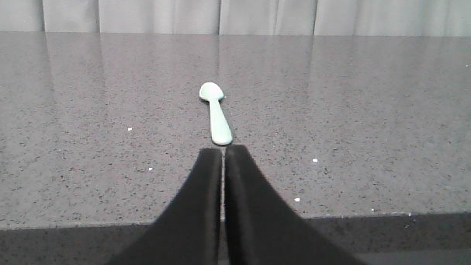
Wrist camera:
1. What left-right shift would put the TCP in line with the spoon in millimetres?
Something like 6 millimetres left.
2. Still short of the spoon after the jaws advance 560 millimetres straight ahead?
No
